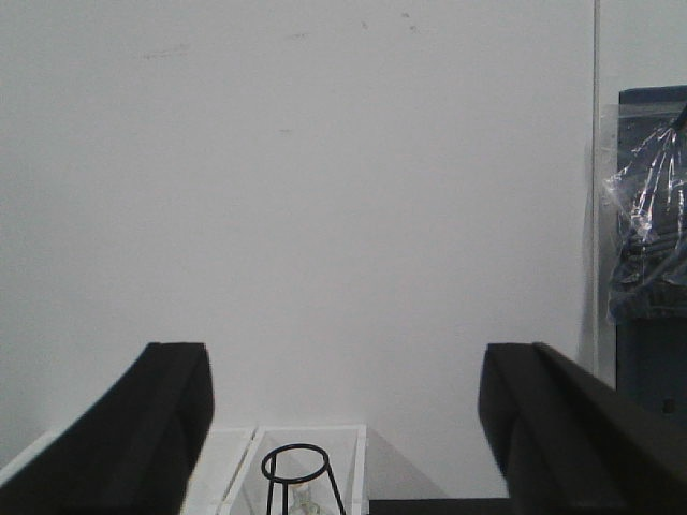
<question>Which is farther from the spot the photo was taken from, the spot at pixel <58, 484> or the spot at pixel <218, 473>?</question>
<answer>the spot at pixel <218, 473></answer>
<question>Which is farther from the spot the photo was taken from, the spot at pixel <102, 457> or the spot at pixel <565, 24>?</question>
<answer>the spot at pixel <565, 24></answer>
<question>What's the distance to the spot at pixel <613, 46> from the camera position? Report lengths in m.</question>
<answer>0.664 m</answer>
